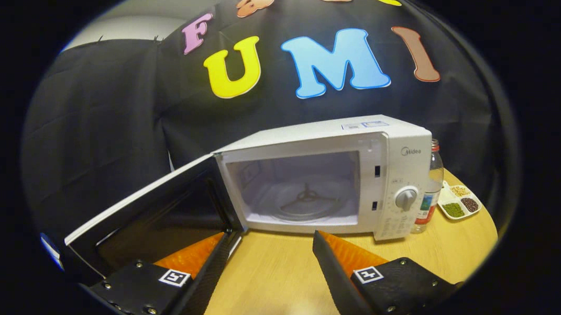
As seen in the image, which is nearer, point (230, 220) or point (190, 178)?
point (190, 178)

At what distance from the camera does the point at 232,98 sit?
680mm

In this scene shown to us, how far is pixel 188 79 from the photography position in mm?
718

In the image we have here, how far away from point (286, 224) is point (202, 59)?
2.944ft

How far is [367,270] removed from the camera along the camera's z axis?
0.064 meters

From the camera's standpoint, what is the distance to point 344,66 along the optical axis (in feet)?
1.600

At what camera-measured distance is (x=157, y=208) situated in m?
0.181

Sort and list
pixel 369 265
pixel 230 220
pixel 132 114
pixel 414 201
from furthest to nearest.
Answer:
pixel 132 114, pixel 230 220, pixel 414 201, pixel 369 265

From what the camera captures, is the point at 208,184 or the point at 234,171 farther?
the point at 234,171

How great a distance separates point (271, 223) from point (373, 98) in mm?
543

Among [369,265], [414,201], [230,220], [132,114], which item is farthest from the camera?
[132,114]

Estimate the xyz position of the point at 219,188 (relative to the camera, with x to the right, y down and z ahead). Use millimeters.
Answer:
(-127, 73, 335)

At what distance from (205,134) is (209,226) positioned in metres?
0.607

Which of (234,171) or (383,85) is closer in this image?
(234,171)

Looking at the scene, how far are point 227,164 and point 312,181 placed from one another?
287 mm

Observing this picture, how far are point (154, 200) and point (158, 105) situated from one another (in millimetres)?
940

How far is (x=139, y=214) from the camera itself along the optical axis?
148 millimetres

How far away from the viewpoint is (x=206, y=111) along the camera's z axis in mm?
736

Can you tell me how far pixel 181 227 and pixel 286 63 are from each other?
66.6 cm

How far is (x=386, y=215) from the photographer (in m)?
0.232

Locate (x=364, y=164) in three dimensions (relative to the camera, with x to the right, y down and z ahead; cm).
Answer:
(12.9, 1.1, 24.1)

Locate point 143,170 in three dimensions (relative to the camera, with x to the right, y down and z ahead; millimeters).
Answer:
(-739, 69, 714)

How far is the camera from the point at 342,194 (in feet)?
1.375
